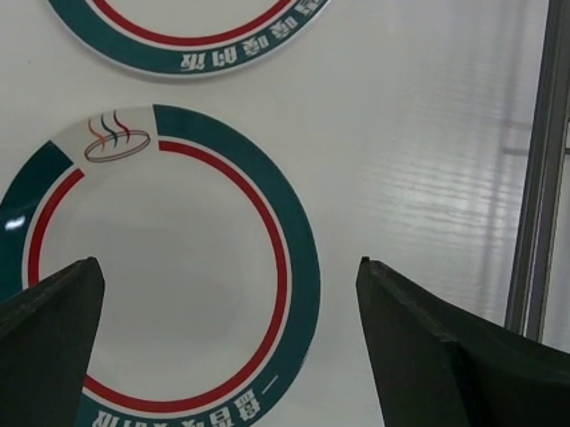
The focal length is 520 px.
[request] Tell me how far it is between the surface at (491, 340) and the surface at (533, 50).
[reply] Straight line: 24.8 cm.
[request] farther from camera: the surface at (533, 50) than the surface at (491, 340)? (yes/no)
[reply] Yes
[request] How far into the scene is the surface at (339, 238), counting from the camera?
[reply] About 30.0 cm.
